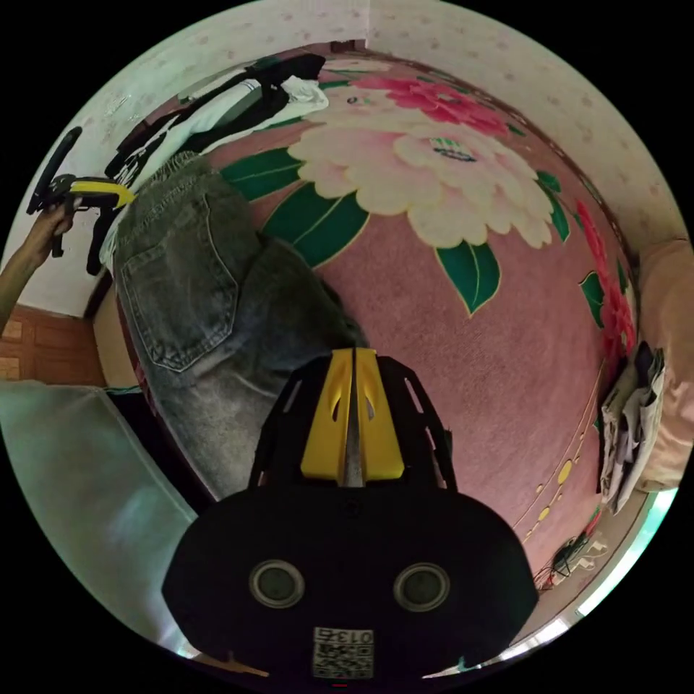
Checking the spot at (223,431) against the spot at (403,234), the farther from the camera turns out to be the spot at (403,234).
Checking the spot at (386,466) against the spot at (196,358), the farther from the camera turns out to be the spot at (196,358).
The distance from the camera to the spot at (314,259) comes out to 0.23 m.
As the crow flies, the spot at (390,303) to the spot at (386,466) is 0.20 m.
